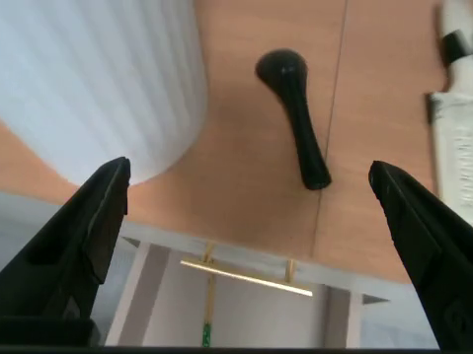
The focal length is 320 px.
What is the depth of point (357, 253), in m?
0.244
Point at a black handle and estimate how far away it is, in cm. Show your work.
Pixel: (281, 67)
Opposite edges: (273, 51), (330, 183)
Size in pixels = √((330 − 273)² + (183 − 51)²) = 144 px
Actual size ≈ 12.9 cm
Depth = focal length × actual size / size in pixels = 320 × 12.9 / 144 = 28.7 cm
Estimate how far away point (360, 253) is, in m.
0.244
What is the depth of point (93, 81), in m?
0.163
